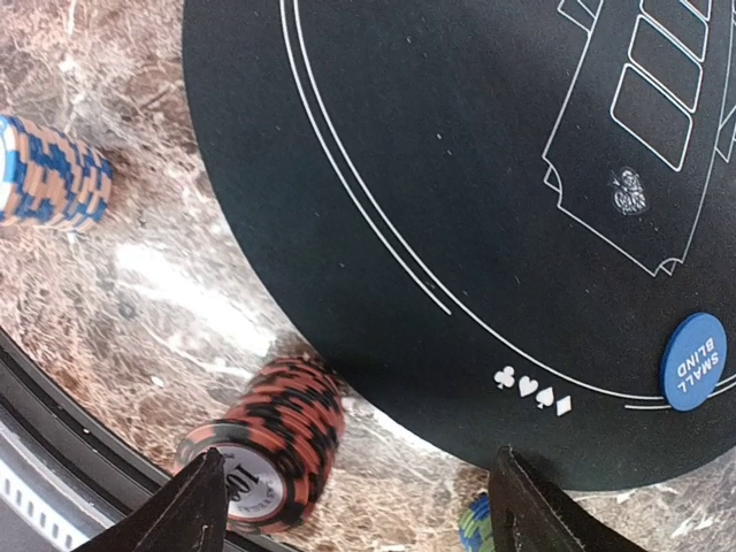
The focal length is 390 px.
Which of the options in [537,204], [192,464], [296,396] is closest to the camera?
[192,464]

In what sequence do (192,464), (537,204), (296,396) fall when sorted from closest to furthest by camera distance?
(192,464)
(296,396)
(537,204)

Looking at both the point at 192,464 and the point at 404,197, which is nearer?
the point at 192,464

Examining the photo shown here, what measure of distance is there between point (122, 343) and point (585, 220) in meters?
0.20

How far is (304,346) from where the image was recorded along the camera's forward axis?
0.15 metres

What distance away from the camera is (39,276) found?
148 mm

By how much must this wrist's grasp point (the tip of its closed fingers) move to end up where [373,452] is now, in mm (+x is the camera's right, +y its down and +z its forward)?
(6, 20, 57)

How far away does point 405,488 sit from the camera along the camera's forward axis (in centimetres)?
15.2

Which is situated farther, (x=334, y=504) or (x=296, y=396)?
(x=334, y=504)

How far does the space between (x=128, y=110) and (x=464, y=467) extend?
211 mm

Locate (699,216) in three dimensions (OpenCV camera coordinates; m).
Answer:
(0.161, -0.028, 0.136)

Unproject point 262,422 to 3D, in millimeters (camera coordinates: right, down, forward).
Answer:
(-26, 40, 101)

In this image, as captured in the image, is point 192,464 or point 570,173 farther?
point 570,173

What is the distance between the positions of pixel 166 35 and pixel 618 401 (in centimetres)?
25.9

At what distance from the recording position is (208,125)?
138 mm

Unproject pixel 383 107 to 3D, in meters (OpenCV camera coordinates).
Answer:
(0.010, -0.063, 0.137)

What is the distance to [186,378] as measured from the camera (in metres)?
0.15

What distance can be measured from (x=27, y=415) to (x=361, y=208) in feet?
0.69

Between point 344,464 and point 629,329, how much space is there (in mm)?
135

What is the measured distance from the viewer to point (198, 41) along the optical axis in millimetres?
135

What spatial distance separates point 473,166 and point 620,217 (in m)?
0.07

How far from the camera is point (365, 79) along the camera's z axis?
136 mm

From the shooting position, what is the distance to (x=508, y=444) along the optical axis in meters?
0.15

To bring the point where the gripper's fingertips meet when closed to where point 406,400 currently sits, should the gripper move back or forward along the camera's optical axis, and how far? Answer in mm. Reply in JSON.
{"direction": "forward", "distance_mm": 52}

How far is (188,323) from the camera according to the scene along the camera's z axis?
0.484ft

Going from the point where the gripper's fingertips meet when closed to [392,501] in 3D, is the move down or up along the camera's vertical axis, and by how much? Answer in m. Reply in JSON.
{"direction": "down", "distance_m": 0.046}

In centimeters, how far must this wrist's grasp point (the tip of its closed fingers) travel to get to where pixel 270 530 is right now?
3.4
